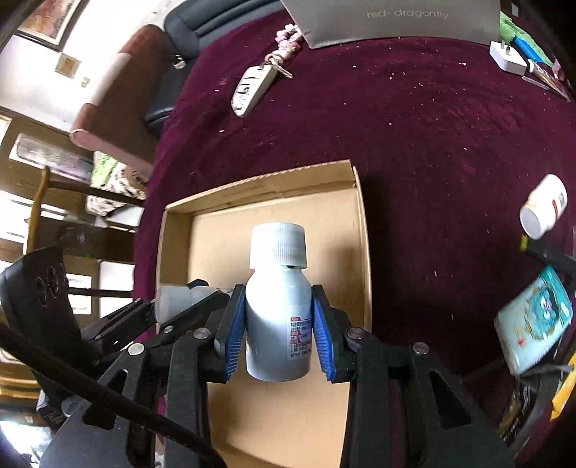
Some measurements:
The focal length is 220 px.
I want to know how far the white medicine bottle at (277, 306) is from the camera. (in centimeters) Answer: I'd say 10 centimeters.
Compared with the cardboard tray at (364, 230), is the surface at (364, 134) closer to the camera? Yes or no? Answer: No.
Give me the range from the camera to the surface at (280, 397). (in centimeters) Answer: Somewhere near 16 centimeters.
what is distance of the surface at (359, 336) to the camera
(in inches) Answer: 3 inches.
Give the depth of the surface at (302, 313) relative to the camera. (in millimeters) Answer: It's about 101 millimeters away.
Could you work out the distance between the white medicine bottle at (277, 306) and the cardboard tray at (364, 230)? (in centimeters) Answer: Close to 8 centimeters.
